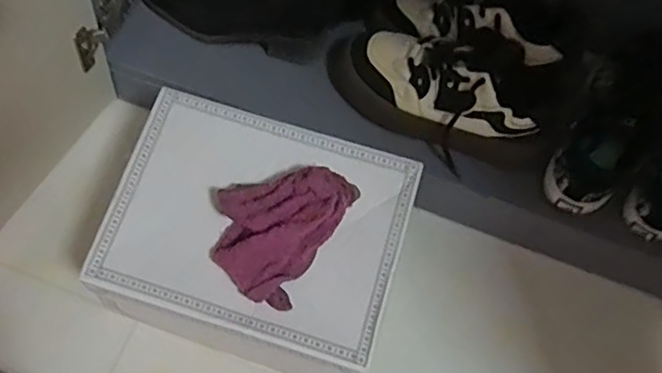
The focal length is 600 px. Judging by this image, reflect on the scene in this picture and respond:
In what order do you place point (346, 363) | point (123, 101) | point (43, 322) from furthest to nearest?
point (123, 101)
point (43, 322)
point (346, 363)

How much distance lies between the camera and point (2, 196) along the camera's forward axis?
664mm

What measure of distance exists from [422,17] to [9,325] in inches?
24.46

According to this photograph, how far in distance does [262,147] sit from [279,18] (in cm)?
25.4

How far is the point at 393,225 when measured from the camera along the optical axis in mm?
619

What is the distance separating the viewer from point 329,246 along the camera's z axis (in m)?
0.610

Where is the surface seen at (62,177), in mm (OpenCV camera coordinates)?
(-351, -11, 746)

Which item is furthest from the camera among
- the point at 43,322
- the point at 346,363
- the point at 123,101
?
the point at 123,101

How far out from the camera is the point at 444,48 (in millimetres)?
725

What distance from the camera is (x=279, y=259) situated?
569 mm

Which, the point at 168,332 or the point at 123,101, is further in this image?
the point at 123,101

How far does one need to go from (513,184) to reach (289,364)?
0.343m

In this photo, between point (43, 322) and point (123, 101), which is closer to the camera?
point (43, 322)

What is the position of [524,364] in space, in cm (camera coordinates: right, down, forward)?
(23.9, 22.6, 76.6)

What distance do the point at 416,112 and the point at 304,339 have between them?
12.14 inches

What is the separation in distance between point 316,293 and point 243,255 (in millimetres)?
86

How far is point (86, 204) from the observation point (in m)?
0.746

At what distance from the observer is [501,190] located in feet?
2.475

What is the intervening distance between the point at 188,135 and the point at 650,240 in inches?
21.27

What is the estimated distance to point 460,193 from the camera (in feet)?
2.532

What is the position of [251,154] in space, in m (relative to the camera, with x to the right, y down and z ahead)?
(-0.088, -0.033, 0.644)

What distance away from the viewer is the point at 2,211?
0.674 meters

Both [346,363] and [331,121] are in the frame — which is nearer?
[346,363]
